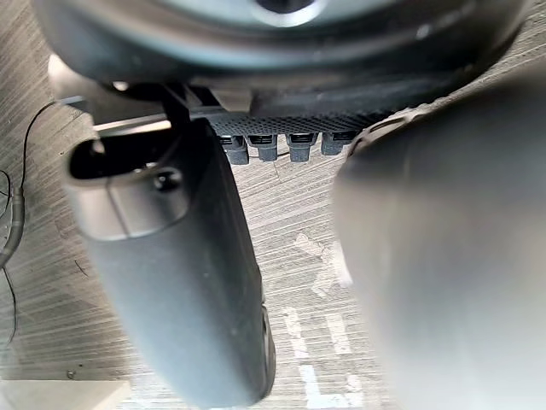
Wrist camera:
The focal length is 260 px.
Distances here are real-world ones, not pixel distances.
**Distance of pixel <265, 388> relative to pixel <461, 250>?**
7.9 centimeters

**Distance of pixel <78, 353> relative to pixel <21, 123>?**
99.8 centimeters

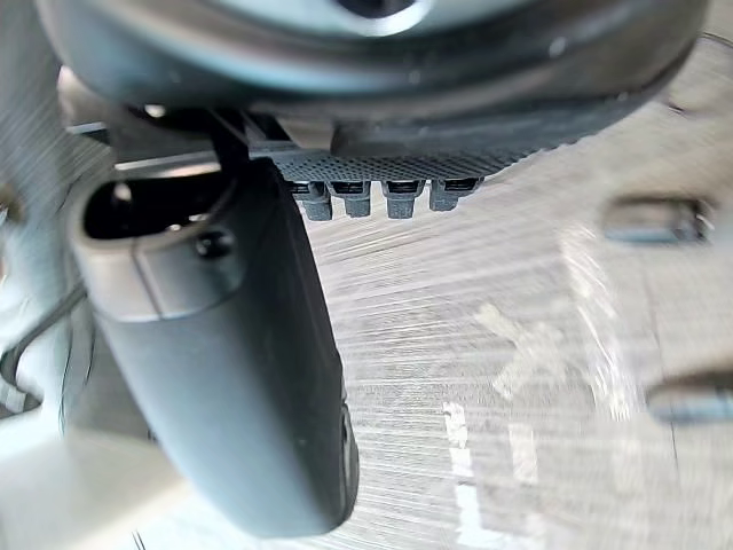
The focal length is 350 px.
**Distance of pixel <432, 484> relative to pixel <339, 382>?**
77.3 centimeters

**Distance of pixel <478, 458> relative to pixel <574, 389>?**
23.5 centimeters

